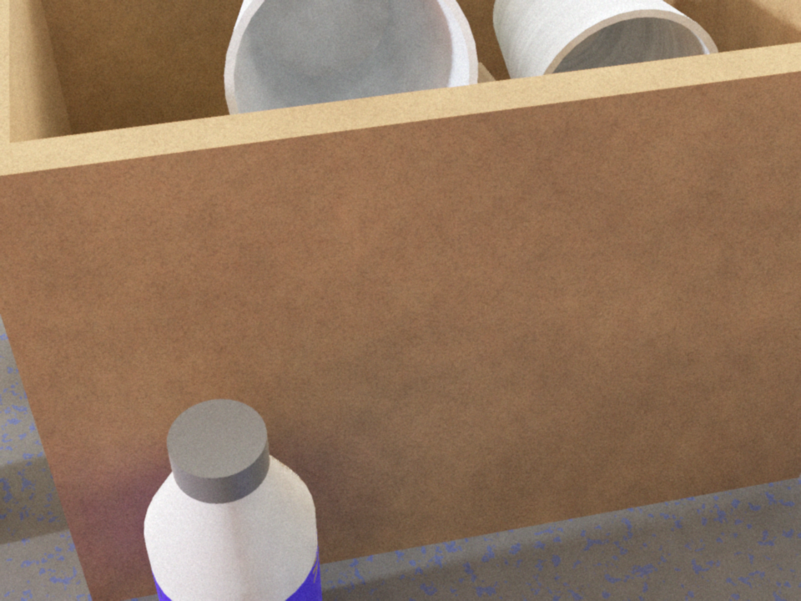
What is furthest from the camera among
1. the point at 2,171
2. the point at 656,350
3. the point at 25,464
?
the point at 25,464

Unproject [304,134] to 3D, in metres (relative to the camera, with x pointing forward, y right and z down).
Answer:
(0.363, -0.027, -0.047)

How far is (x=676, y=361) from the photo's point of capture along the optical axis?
47.4 cm

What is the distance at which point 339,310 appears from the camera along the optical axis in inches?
16.37

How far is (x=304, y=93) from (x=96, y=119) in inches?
4.78

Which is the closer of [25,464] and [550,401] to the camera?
[550,401]

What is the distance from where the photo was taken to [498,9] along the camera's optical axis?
1.652ft

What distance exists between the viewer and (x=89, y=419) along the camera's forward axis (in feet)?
1.403

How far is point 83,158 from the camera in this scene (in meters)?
0.355

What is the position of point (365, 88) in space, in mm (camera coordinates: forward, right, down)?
(496, -14, -82)

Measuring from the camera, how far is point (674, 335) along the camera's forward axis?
1.517 feet

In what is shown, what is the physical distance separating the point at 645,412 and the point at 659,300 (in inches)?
2.48

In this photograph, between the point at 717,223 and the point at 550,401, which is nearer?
the point at 717,223

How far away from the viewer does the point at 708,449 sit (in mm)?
520

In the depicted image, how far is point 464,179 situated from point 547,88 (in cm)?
3.7

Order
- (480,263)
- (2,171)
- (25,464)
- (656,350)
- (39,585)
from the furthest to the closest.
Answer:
(25,464) > (39,585) > (656,350) > (480,263) > (2,171)

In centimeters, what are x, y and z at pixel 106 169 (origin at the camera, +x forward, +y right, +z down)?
(35.6, -8.2, -3.7)

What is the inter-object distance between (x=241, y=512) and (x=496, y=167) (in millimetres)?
130

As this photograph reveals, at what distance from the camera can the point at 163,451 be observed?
1.469 ft

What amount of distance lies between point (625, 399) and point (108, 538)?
7.91 inches

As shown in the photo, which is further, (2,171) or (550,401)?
(550,401)

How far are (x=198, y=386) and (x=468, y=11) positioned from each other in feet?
0.765

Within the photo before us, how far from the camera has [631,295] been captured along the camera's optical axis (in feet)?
1.450
